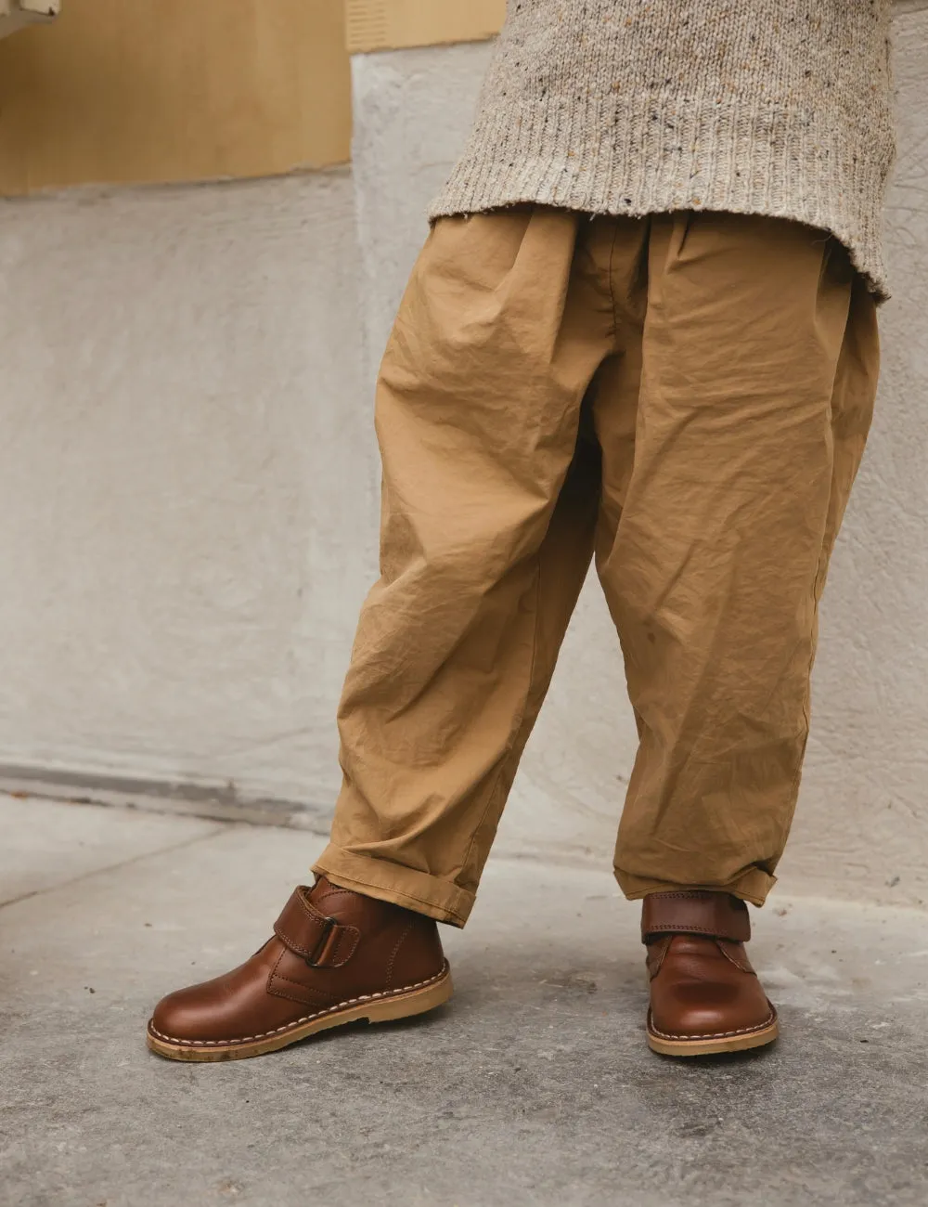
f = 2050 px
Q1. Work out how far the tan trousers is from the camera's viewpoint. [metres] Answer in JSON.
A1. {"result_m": 1.23}

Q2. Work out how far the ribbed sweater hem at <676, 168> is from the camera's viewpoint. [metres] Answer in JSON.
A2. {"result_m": 1.15}

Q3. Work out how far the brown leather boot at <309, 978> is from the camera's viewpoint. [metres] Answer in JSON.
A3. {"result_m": 1.23}

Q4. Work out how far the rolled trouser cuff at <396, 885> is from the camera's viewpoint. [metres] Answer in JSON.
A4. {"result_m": 1.24}

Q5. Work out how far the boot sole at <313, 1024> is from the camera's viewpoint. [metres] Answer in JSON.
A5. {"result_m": 1.24}

